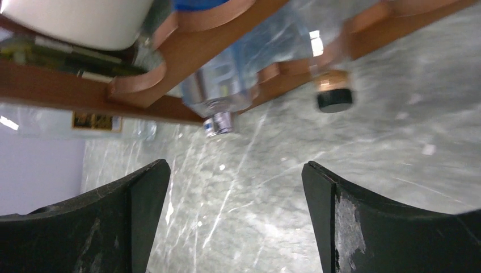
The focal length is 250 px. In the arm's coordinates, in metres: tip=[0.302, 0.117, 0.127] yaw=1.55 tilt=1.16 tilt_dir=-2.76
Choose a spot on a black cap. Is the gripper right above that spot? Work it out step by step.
Black cap: at (334, 99)
Going straight down, the gripper lands at: (322, 166)
Offset right in the picture ≈ 0.037 m
Offset up in the picture ≈ 0.048 m
Picture right, in the arm's axes = (cos(yaw), sin(yaw)) = (cos(1.55), sin(1.55)) = (0.021, 1.000)
Picture up, in the arm's axes = (-sin(yaw), cos(yaw)) = (-1.000, 0.021)
Move = offset right · picture right + offset up · picture up = 0.037 · (0.021, 1.000) + 0.048 · (-1.000, 0.021) = (-0.047, 0.038) m
Goal = tip + move = (0.302, 0.117) + (-0.047, 0.038) = (0.255, 0.155) m
Distance to move = √((-0.047)² + 0.038²) = 0.060 m
Lined up (within 0.02 m)? 0.060 ≥ 0.02, so no
